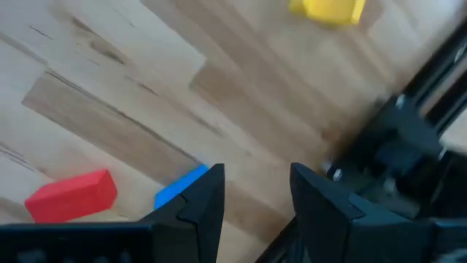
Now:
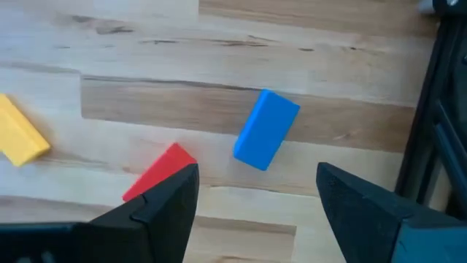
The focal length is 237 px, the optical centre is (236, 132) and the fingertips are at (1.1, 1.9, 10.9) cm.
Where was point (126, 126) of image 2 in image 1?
[68, 134]
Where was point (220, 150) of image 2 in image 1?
[142, 192]
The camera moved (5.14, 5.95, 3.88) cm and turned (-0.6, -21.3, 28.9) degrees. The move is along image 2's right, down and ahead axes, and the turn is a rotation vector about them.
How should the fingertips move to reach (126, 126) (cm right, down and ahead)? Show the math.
Same point in image 1: (68, 134)
Lens distortion: small
Without the rotation = (68, 134) rotated by (0.6, 21.3, -28.9) degrees = (191, 180)
Shift in x = 191 - 126 = 65 px
Pixels from centre = 191 - 236 = -45 px
Depth = (focal length * move right - pixels from centre * move ahead) / shift = (237 * 5.14 - (-45) * 3.88) / 65 = (1218.18 - (-174.6)) / 65 = 1392.78 / 65 = 21.4 cm
Right of the camera = (x - centre x) * depth / focal length = (126 - 236) * 21.4 / 237 = -9.9 cm
Down from the camera = (y - centre y) * depth / focal length = (126 - 132) * 21.4 / 237 = -0.5 cm
Offset = (right, down, depth) - fingertips = (-9.9, -0.5, 21.4) - (1.1, 1.9, 10.9) = (-11.0, -2.4, 10.5) cm
Between the fingers? no
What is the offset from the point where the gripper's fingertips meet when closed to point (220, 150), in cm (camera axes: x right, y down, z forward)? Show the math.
Same point in image 1: (142, 192)
Lens distortion: small
Without the rotation = (142, 192) rotated by (0.6, 21.3, -28.9) degrees = (268, 201)
Shift in y = 201 - 150 = 51 px
Pixels from centre = 201 - 132 = 69 px
Depth = (focal length * move down - pixels from centre * move ahead) / shift = (237 * 5.95 - 69 * 3.88) / 51 = (1410.15 - 267.72) / 51 = 1142.43 / 51 = 22.4 cm
Right of the camera = (x - centre x) * depth / focal length = (220 - 236) * 22.4 / 237 = -1.5 cm
Down from the camera = (y - centre y) * depth / focal length = (150 - 132) * 22.4 / 237 = 1.7 cm
Offset = (right, down, depth) - fingertips = (-1.5, 1.7, 22.4) - (1.1, 1.9, 10.9) = (-2.6, -0.2, 11.5) cm
Between the fingers? no
